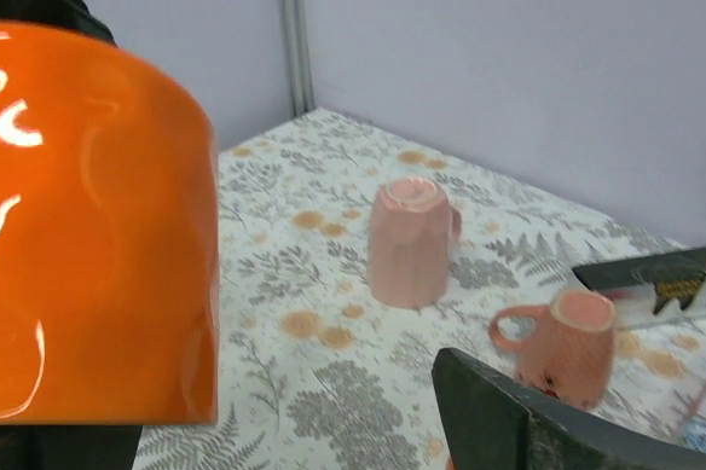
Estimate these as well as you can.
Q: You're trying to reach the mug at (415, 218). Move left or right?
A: Right, that's it.
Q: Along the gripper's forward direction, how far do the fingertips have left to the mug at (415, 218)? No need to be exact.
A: About 27 centimetres along the axis.
